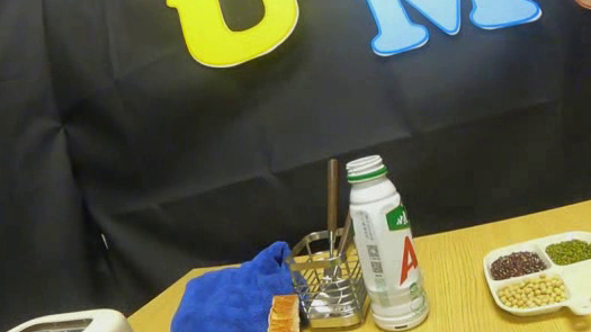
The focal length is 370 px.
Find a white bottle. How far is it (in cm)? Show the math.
Location: (378, 212)
Edge pixels: (357, 249), (411, 237)
Size in the image = sqrt((411 - 357)^2 + (249 - 237)^2) = 55 px
Real size ≈ 5.5 cm
Distance = focal length * real size / size in the image = 370 * 5.5 / 55 = 37.0 cm
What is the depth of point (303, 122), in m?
0.698
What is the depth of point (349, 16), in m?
0.606
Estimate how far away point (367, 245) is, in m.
0.355
